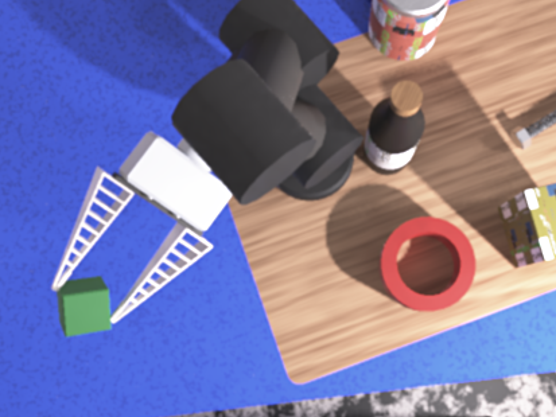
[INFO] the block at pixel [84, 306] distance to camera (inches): 27.1
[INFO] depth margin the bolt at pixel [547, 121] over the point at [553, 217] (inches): 4.7
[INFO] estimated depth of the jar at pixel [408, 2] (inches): 30.2
